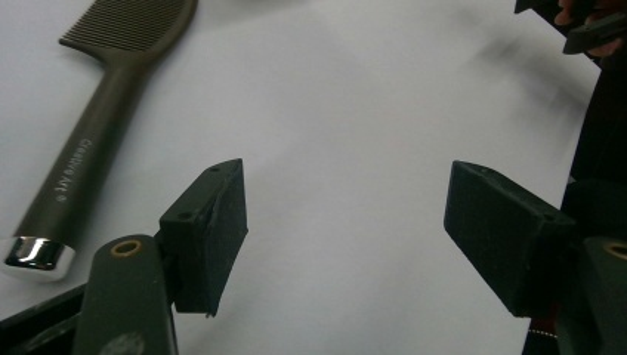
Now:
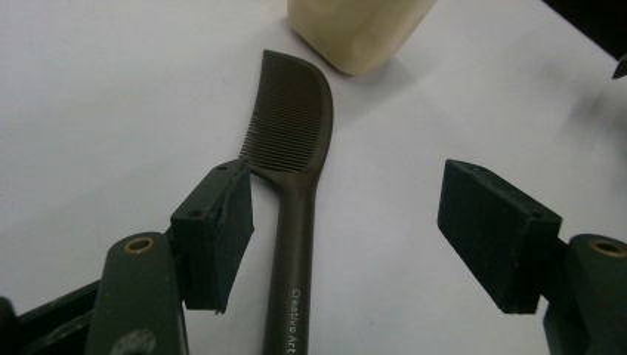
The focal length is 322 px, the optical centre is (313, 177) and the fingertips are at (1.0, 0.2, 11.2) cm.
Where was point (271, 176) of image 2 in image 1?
[100, 52]
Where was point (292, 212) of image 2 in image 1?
[112, 82]
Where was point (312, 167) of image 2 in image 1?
[154, 50]
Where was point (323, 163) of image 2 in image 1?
[169, 50]
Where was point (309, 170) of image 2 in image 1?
[149, 52]
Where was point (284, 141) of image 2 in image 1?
[129, 22]
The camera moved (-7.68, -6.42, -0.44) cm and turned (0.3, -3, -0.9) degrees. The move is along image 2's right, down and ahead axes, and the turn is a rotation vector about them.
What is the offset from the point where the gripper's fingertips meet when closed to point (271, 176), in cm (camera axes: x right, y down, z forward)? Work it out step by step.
Same point in image 1: (100, 52)
Lens distortion: small
With the camera's turn undone = (100, 52) rotated by (-0.3, 3, 0.9) degrees = (126, 55)
Shift in x = 126 - 271 = -145 px
Pixels from centre = 126 - 313 = -187 px
Depth = (focal length * move right - pixels from centre * move ahead) / shift = (322 * (-7.68) - (-187) * (-0.44)) / (-145) = (-2472.96 - 82.28) / (-145) = -2555.24 / (-145) = 17.6 cm
Right of the camera = (x - centre x) * depth / focal length = (271 - 313) * 17.6 / 322 = -2.3 cm
Down from the camera = (y - centre y) * depth / focal length = (176 - 177) * 17.6 / 322 = -0.1 cm
Offset = (right, down, depth) - fingertips = (-2.3, -0.1, 17.6) - (1.0, 0.2, 11.2) = (-3.3, -0.3, 6.4) cm
Between the fingers? no
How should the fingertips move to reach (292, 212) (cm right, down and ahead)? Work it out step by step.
Same point in image 1: (112, 82)
Lens distortion: small
With the camera's turn undone = (112, 82) rotated by (-0.3, 3, 0.9) degrees = (136, 84)
Shift in x = 136 - 292 = -156 px
Pixels from centre = 136 - 313 = -177 px
Depth = (focal length * move right - pixels from centre * move ahead) / shift = (322 * (-7.68) - (-177) * (-0.44)) / (-156) = (-2472.96 - 77.88) / (-156) = -2550.84 / (-156) = 16.4 cm
Right of the camera = (x - centre x) * depth / focal length = (292 - 313) * 16.4 / 322 = -1.1 cm
Down from the camera = (y - centre y) * depth / focal length = (212 - 177) * 16.4 / 322 = 1.8 cm
Offset = (right, down, depth) - fingertips = (-1.1, 1.8, 16.4) - (1.0, 0.2, 11.2) = (-2.1, 1.6, 5.2) cm
Between the fingers? no
